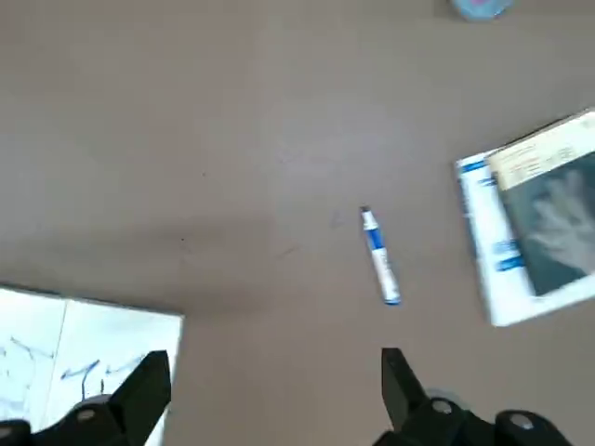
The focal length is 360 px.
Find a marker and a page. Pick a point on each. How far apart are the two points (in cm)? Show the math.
Marker: pixel (391, 295), depth ~ 48.2 cm
Page: pixel (32, 316), depth ~ 43.1 cm
Gap in the image plane ~ 44.7 cm
Depth gap = 48.2 - 43.1 = 5.1 cm
Straight-line distance = sqrt(gap in the image plane**2 + depth gap**2) = sqrt(44.7**2 + 5.1**2) = 45.0 cm
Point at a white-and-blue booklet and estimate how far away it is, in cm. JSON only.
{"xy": [69, 350], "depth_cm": 44.2}
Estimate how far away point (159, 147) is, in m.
0.439
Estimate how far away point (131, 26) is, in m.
0.424
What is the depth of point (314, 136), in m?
0.458
